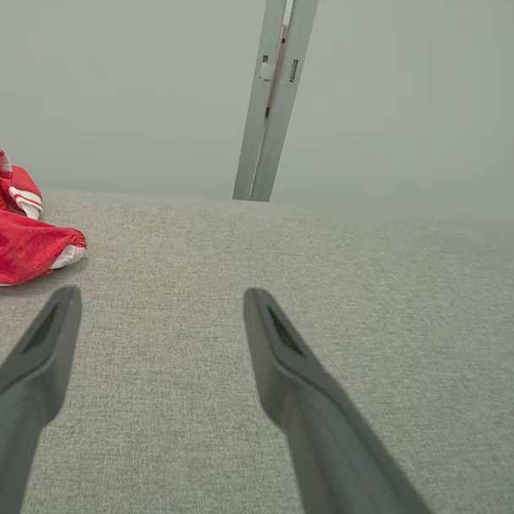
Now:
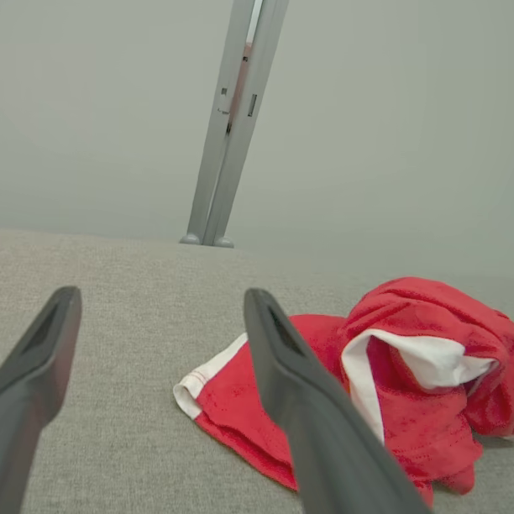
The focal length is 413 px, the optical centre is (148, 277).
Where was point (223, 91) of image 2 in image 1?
[265, 58]
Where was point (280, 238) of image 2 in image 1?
[326, 203]
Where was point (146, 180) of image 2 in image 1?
[192, 151]
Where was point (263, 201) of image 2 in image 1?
[308, 167]
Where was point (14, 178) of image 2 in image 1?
[68, 154]
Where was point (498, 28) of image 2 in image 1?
out of view
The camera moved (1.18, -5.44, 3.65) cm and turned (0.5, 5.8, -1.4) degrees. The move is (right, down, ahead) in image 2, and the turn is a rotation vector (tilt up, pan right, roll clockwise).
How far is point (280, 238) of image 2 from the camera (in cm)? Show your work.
In image 1: (326, 203)
Lens distortion: small
Without the rotation = (326, 203) rotated by (-0.5, -5.8, 1.4) degrees = (280, 213)
Shift in y = 213 - 238 = -25 px
Pixels from centre = 213 - 277 = -64 px
Depth = (focal length * move down - pixels from centre * move ahead) / shift = (413 * (-5.44) - (-64) * 3.65) / (-25) = (-2246.72 - (-233.6)) / (-25) = -2013.12 / (-25) = 80.5 cm
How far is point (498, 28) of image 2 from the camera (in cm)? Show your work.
In image 1: out of view, so can't triangulate
Estimated depth ≈ 63.5 cm
